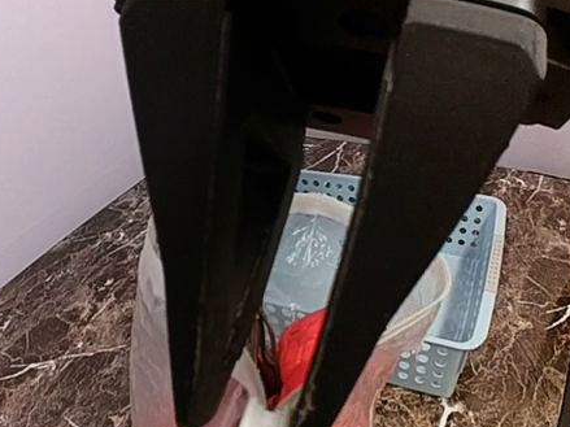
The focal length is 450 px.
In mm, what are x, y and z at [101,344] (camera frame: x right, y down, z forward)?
(-203, 146, 453)

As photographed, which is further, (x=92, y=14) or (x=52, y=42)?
(x=92, y=14)

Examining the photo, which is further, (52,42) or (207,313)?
(52,42)

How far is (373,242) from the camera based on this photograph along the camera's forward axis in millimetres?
62

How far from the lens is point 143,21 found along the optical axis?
0.063 metres

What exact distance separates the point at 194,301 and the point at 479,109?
53mm

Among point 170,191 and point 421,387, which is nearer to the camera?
point 170,191

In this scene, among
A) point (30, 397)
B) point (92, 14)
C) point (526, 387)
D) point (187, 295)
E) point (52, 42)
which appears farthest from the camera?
point (92, 14)

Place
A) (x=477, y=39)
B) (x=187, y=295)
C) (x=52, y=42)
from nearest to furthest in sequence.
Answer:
(x=477, y=39)
(x=187, y=295)
(x=52, y=42)

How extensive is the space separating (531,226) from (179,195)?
56.5 centimetres

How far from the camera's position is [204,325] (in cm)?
7.4

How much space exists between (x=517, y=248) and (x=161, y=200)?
51.9cm

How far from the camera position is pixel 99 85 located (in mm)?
702

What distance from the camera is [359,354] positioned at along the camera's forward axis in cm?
6.8

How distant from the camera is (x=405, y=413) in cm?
34.2

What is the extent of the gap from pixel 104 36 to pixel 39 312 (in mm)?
474

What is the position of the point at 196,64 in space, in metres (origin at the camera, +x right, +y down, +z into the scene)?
(-0.013, -0.022, 0.062)

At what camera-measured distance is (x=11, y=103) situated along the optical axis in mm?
568

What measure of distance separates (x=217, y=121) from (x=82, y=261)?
0.610 m

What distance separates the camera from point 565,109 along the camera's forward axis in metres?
0.083

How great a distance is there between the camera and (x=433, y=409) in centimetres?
34.1

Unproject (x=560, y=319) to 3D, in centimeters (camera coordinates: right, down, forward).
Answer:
(28.5, 10.3, 39.0)
